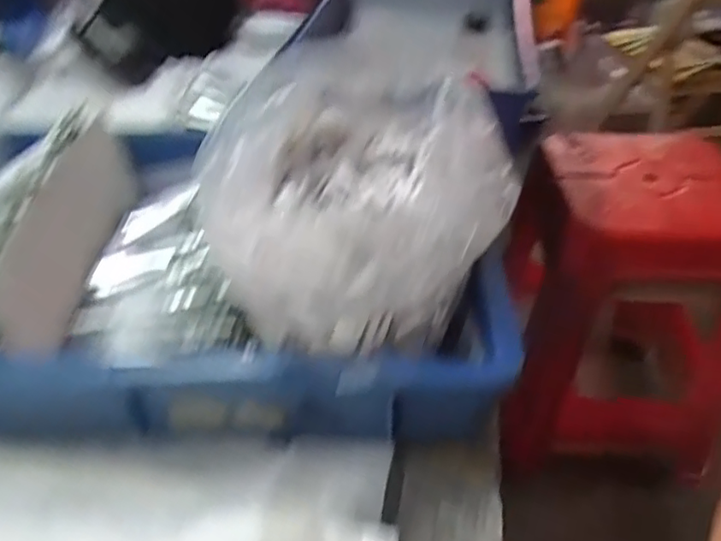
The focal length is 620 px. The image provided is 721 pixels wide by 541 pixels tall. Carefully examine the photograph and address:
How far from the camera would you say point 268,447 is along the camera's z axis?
0.363 meters

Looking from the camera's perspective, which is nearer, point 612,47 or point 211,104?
point 211,104

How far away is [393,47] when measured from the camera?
99.5cm

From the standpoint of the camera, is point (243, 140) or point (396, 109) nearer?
point (243, 140)

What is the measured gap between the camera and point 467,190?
1.211 ft

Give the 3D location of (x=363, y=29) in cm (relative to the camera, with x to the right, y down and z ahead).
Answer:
(0.5, -38.3, 98.9)

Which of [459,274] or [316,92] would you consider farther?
[316,92]

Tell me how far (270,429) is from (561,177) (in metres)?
0.698

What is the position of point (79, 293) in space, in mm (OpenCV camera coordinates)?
(-187, 15, 412)

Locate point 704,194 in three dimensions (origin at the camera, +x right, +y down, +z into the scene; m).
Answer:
(0.478, -0.105, 0.865)

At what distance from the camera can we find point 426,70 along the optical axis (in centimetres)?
98.9

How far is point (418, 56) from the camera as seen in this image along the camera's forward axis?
3.239 ft

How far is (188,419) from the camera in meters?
0.367

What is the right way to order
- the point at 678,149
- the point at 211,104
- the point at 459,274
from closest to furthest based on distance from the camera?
1. the point at 459,274
2. the point at 211,104
3. the point at 678,149

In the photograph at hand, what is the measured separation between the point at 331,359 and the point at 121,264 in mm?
201

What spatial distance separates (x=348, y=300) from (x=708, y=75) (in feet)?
6.083

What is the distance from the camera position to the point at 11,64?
81.8 cm

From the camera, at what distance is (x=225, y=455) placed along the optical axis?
1.172 feet

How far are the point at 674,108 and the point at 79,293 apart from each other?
1901 mm

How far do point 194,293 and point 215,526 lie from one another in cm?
15.2

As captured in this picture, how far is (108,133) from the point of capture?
537 mm

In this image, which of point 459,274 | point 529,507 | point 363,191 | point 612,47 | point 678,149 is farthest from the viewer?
point 612,47

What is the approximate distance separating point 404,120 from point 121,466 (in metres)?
0.293
